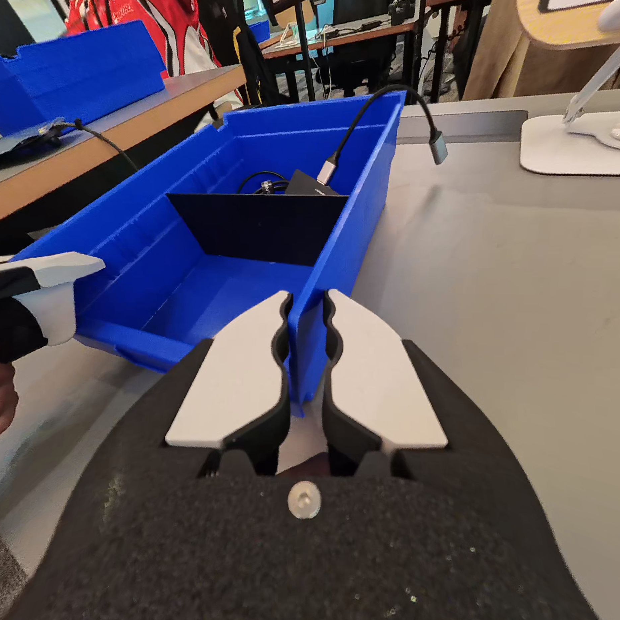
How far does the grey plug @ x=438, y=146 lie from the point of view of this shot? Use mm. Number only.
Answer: 317
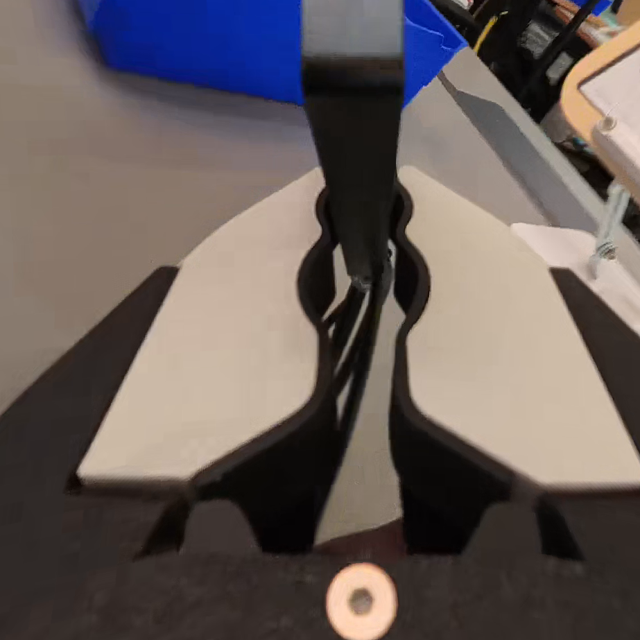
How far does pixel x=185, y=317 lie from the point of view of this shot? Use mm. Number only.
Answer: 88
